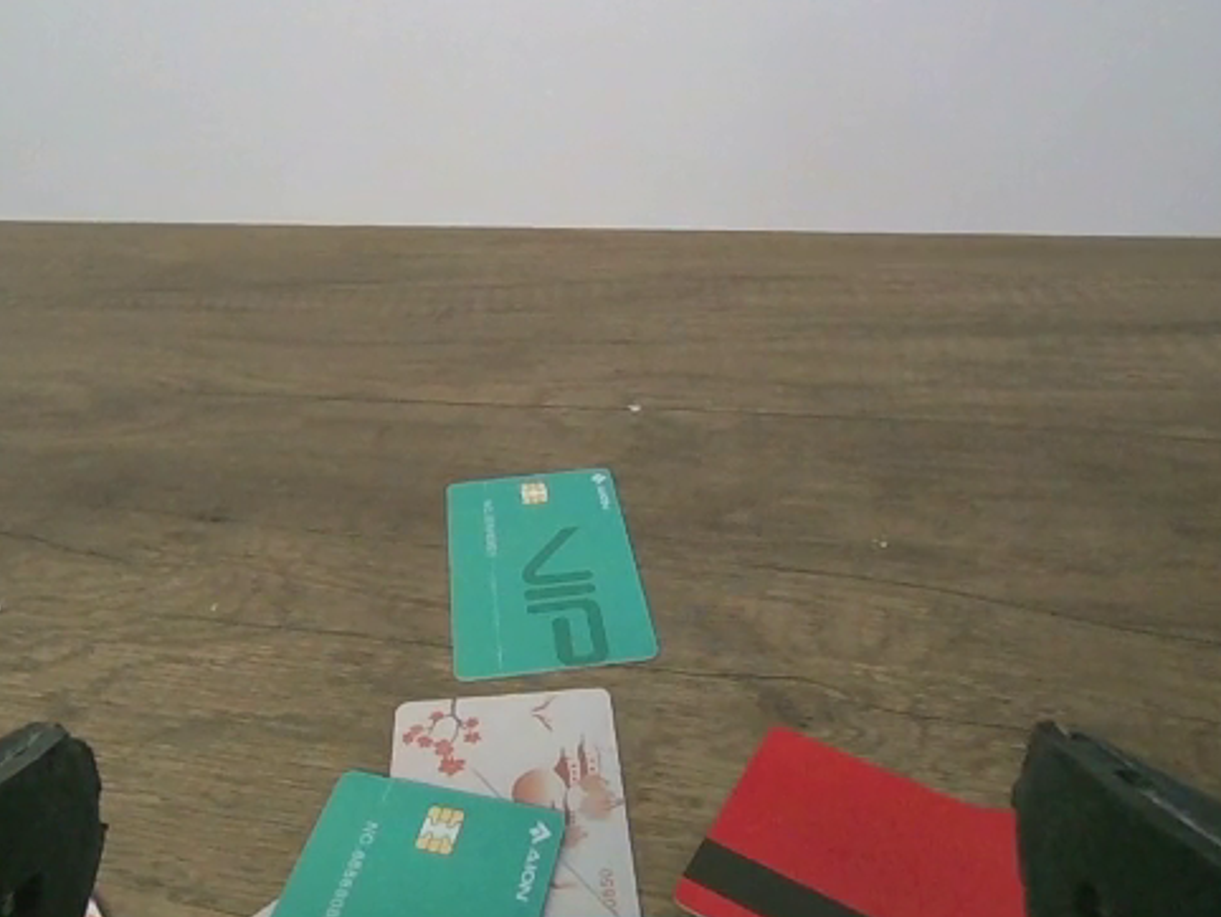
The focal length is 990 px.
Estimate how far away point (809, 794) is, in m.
0.221
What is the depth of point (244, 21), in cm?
47.5
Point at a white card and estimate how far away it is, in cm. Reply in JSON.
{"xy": [540, 748], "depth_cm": 23.7}
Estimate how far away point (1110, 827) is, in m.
0.079
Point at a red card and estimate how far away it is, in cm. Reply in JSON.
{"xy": [875, 882], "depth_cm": 20.2}
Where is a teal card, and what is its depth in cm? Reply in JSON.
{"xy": [548, 596], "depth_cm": 28.1}
